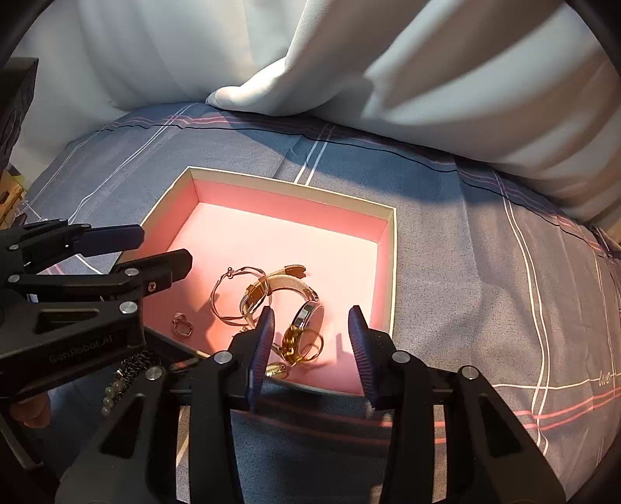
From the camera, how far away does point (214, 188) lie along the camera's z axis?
0.217m

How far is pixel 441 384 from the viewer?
0.062m

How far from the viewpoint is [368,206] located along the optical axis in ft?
0.637

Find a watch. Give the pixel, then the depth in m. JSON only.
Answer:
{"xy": [309, 316], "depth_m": 0.141}

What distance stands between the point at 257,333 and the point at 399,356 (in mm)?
56

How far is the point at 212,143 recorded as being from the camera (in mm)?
304

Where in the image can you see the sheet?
(606, 377)

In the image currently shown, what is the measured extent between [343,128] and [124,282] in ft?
1.147

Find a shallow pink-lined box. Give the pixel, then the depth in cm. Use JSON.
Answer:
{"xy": [392, 271], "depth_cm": 15.4}

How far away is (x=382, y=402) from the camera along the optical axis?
61mm

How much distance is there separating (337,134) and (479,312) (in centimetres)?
29.6

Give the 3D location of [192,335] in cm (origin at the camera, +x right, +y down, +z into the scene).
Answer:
(-9.0, 6.5, 16.0)

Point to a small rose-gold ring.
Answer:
(181, 325)

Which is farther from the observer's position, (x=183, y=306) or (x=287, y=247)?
(x=287, y=247)

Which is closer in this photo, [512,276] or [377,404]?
[377,404]

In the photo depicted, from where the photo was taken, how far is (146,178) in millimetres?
263

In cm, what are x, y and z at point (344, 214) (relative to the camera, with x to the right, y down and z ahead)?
(3.0, -3.2, 20.8)

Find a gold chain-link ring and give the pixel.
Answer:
(301,343)

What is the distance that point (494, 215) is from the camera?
0.830ft

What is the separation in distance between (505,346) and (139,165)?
0.510 m

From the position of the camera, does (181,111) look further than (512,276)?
Yes

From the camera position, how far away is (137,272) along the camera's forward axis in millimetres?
84

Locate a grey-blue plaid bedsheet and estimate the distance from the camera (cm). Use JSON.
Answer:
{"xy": [485, 295], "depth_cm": 17.5}
